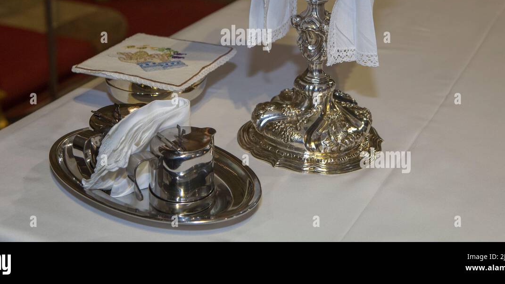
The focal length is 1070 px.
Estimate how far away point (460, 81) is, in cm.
136.4
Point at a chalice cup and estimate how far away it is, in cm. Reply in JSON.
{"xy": [313, 94], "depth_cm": 115.7}
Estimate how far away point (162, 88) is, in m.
1.183
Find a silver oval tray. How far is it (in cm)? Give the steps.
Position in the image: (129, 208)
Opposite edges: (52, 171), (258, 199)
Apparent size = √((258 - 52)² + (199 - 171)²) = 208 px
Physical size ≈ 20.6 cm
Distance = focal length × physical size / apparent size = 1070 × 20.6 / 208 = 106.0 cm
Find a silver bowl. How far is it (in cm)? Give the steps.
Position in the image: (148, 92)
Opposite edges: (108, 91), (201, 91)
Apparent size = 201 - 108 = 93 px
Physical size ≈ 10.6 cm
Distance = focal length × physical size / apparent size = 1070 × 10.6 / 93 = 122.0 cm
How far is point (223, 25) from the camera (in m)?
1.551
